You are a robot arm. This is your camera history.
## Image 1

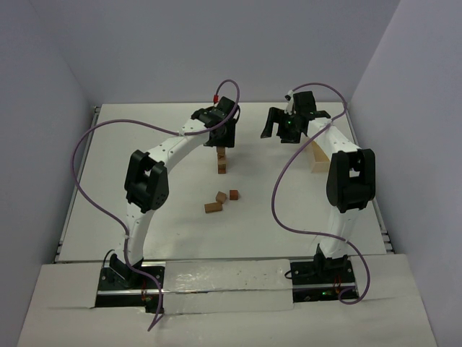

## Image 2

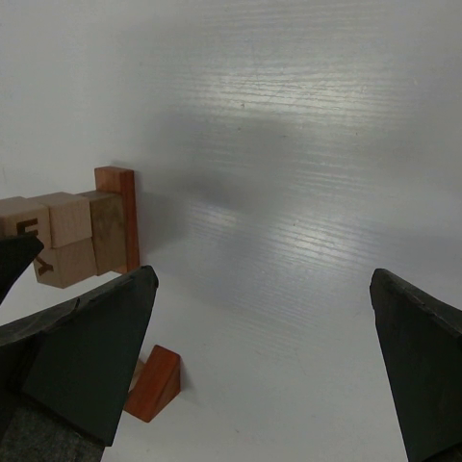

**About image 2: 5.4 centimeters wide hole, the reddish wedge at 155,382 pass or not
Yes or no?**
yes

